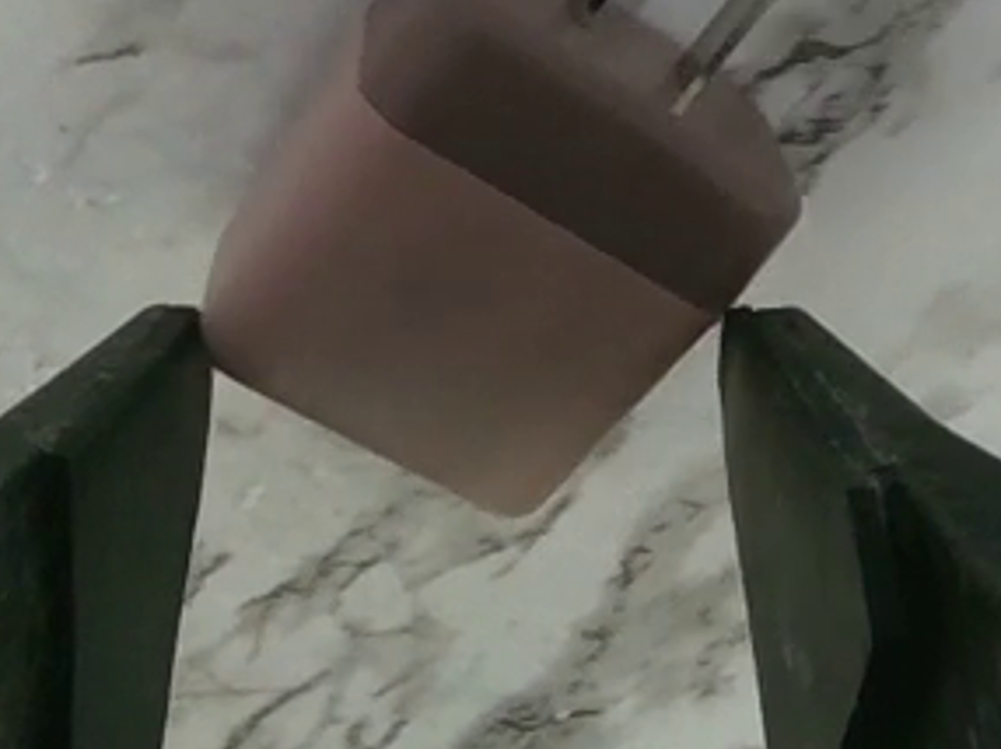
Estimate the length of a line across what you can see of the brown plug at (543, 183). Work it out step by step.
True size ≈ 4.1 cm
Endpoints: (345, 55), (730, 304)
Size in the image = √((730 − 345)² + (304 − 55)²) = 459 px
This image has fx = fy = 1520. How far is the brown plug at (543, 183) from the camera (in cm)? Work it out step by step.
Distance from the camera = focal length × true size ÷ size in the image = 1520 × 4.1 ÷ 459 = 13.6 cm
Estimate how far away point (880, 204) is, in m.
0.17
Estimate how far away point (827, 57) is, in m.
0.16
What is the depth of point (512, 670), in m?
0.19
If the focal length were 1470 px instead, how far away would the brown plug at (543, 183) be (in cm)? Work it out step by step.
Distance from the camera = focal length × true size ÷ size in the image = 1470 × 4.1 ÷ 459 = 13.1 cm
